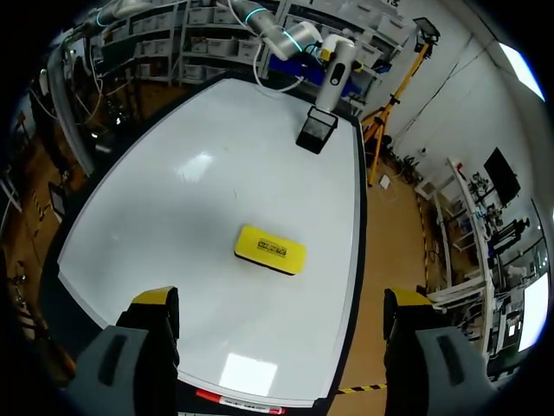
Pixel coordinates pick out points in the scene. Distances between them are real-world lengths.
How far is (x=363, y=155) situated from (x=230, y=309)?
0.582m

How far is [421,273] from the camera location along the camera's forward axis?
1.393 meters

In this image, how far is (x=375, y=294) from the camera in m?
1.166

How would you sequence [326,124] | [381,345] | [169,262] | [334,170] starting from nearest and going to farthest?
[169,262]
[326,124]
[334,170]
[381,345]

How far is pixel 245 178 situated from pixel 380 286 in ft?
4.502

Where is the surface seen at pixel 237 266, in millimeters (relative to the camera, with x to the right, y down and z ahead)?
(-70, 87, 276)

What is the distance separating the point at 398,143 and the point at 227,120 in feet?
8.615

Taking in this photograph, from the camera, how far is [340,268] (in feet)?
1.060

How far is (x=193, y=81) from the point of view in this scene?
1683 millimetres

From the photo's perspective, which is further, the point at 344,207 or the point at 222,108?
the point at 222,108

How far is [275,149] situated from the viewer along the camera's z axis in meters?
0.435

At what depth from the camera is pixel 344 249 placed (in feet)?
1.136

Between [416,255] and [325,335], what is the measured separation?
6.018ft

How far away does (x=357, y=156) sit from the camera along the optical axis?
533 mm

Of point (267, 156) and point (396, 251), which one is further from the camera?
point (396, 251)

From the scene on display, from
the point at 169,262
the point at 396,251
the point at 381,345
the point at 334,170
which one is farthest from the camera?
the point at 396,251

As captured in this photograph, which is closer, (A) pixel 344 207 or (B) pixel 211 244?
(B) pixel 211 244

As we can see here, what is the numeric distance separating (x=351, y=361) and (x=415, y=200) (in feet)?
6.720

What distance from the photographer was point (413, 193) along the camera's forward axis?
2.008 m

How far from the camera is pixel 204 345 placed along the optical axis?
19.8cm

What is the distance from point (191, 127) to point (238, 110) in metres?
0.161

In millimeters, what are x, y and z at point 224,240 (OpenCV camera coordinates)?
(-94, 47, 291)

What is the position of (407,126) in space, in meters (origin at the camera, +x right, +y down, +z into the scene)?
(1.742, -1.177, 1.883)
